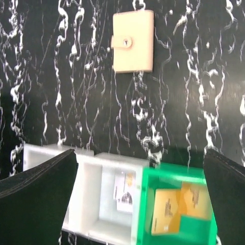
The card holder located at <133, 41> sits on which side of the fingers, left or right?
left
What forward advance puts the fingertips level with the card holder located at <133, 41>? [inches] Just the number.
11.4
